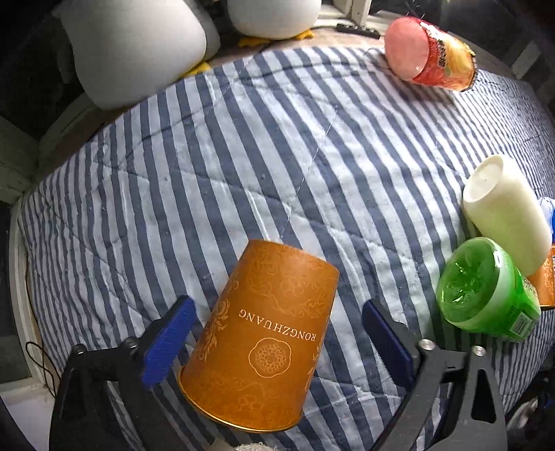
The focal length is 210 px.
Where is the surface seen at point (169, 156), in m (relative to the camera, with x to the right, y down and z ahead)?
(-0.084, -0.062, 0.141)

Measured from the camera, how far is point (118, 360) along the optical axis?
0.167 feet

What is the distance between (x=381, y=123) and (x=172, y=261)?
188 millimetres

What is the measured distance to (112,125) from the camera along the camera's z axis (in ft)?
0.476

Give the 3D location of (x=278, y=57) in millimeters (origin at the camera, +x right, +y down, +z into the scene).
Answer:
(0, -167, 148)

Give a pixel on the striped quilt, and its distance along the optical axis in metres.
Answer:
(278, 156), 0.137 metres

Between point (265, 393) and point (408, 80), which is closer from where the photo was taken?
point (265, 393)

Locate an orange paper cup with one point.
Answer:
(267, 333)

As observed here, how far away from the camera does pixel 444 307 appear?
4.58 inches

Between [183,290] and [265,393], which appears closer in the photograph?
[265,393]

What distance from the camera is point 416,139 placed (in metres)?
0.137

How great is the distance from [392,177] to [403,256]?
5.7cm

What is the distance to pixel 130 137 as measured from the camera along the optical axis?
142 millimetres

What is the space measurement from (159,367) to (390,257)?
141mm

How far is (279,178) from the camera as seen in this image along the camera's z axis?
135 millimetres

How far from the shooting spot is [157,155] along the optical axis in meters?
0.141

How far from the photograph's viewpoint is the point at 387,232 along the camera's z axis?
12.8 centimetres

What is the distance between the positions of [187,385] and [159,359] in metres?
0.024

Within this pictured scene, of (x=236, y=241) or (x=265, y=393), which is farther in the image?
(x=236, y=241)
